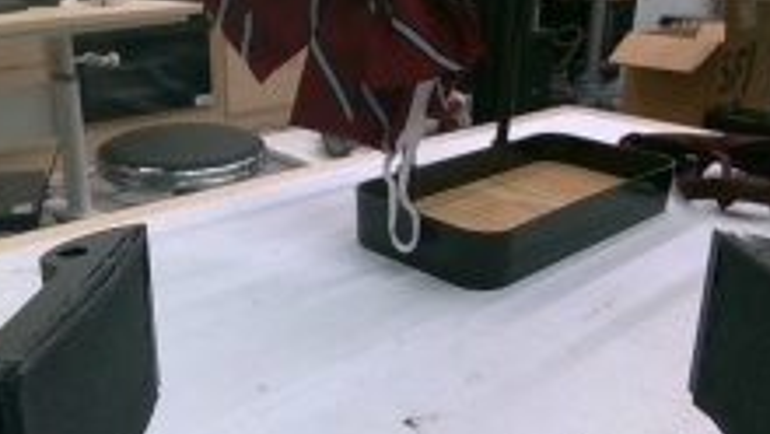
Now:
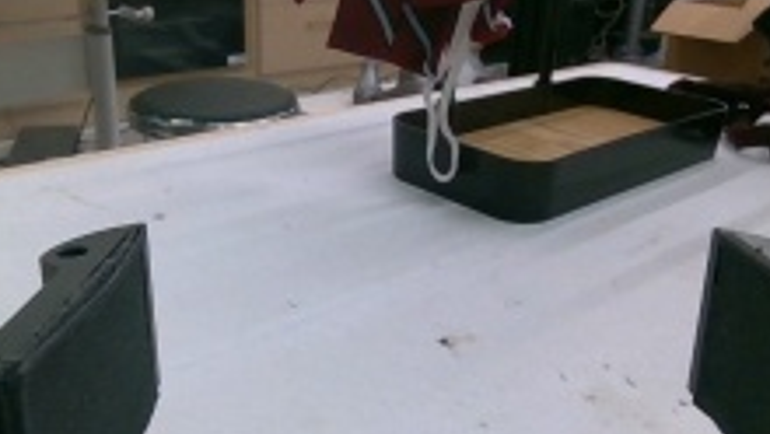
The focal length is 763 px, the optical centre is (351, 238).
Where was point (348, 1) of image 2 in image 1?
[308, 81]
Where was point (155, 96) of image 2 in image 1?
[123, 144]
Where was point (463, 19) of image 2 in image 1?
[418, 98]
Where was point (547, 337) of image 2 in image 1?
[507, 413]
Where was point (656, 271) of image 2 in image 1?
[610, 336]
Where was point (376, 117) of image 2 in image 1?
[340, 179]
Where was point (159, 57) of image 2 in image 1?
[126, 99]
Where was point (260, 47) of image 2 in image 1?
[227, 86]
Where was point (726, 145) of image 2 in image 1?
[676, 197]
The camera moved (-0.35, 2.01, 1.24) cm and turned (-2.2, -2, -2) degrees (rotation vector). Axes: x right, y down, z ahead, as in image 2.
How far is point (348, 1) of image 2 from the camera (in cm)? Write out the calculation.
Match in image 1: (308, 81)
Lens distortion: small
Without the rotation = (308, 81) rotated by (2.2, 2, 2) degrees = (340, 49)
Parallax in y = 49 - 1 = 48 px
Pixels from centre = 49 - 238 = -189 px
Depth = (focal length · move down - pixels from centre · move ahead) / parallax = (763 · 2.01 - (-189) · 1.24) / 48 = (1533.63 - (-234.36)) / 48 = 1767.99 / 48 = 36.8 cm
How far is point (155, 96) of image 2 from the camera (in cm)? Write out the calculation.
Match in image 1: (123, 144)
Lens distortion: small
Without the rotation = (123, 144) rotated by (2.2, 2, 2) degrees = (154, 108)
Parallax in y = 108 - 96 = 12 px
Pixels from centre = 108 - 238 = -130 px
Depth = (focal length · move down - pixels from centre · move ahead) / parallax = (763 · 2.01 - (-130) · 1.24) / 12 = (1533.63 - (-161.2)) / 12 = 1694.83 / 12 = 141.2 cm
